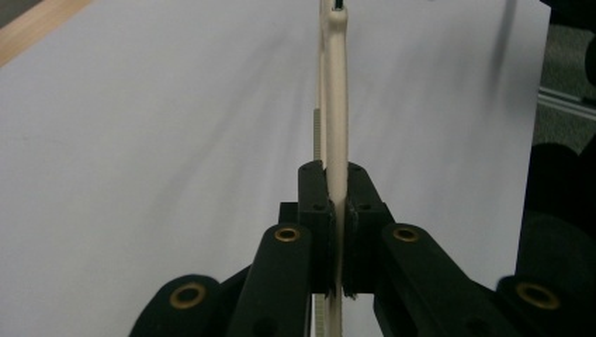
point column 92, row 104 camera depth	28.7 cm
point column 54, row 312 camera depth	19.9 cm
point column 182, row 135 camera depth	26.8 cm
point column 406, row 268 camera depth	5.9 cm
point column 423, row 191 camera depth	23.5 cm
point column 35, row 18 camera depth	38.3 cm
